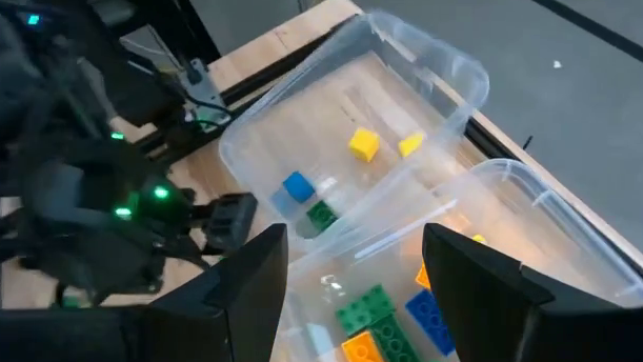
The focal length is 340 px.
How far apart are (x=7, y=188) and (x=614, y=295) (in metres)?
0.56

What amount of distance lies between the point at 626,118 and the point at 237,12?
2.13 meters

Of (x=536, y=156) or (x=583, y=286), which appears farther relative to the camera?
(x=536, y=156)

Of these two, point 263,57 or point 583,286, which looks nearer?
point 583,286

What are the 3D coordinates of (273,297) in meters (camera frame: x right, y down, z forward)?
(-0.012, 0.029, 0.087)

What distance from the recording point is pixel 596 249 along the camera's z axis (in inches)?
10.25

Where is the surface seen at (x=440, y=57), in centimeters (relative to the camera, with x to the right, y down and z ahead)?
(14.9, -15.5, 42.2)

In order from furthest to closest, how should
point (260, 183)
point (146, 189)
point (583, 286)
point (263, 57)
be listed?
point (263, 57) → point (260, 183) → point (583, 286) → point (146, 189)

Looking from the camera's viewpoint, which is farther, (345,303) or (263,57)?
(263,57)

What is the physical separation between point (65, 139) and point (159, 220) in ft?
0.35

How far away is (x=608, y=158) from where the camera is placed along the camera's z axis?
1.28 metres

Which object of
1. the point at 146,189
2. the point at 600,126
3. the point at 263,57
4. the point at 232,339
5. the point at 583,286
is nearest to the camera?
the point at 232,339

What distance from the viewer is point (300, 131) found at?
22.08 inches

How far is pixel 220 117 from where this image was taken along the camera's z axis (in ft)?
1.92

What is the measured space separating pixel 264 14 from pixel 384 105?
73.48 inches

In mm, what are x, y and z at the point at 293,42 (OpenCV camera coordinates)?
(-56, -271, 667)

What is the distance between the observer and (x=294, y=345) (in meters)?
0.41

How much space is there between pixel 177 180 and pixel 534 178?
0.51 metres

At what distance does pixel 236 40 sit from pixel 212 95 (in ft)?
5.30

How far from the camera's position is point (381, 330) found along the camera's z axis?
376mm

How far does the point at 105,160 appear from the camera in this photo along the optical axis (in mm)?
253

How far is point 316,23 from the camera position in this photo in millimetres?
680

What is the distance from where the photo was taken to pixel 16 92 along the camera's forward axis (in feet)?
0.72
